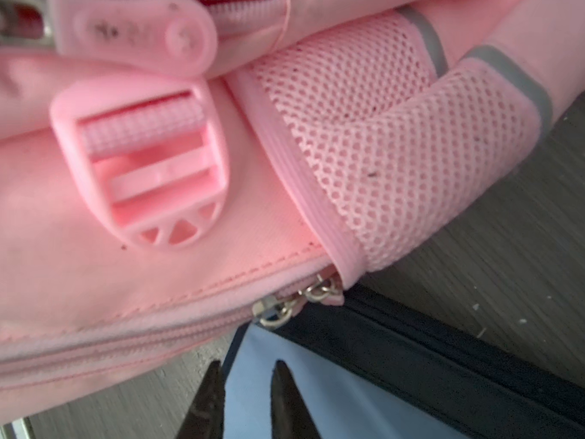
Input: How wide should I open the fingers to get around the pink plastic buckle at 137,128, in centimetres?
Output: 3.2 centimetres
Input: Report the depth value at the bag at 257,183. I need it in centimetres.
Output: 7.7 centimetres
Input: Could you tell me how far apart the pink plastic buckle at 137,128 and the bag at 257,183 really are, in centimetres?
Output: 3.2 centimetres
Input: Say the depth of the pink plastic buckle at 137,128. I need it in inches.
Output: 2.3 inches
